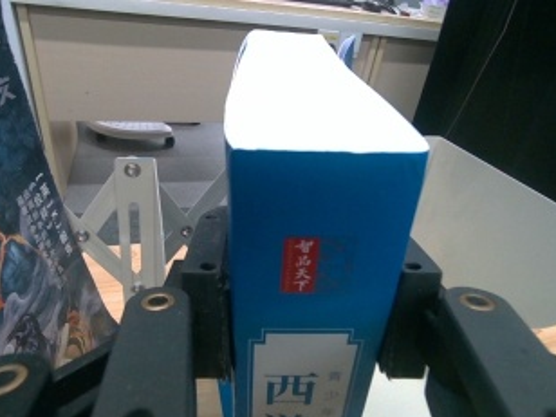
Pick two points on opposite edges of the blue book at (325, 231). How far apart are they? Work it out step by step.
True size: about 3.1 cm
Opposite edges: (230, 231), (410, 231)
Size in pixels = 410 - 230 = 180 px
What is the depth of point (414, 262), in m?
0.078
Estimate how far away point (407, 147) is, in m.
0.060
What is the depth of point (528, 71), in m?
1.206
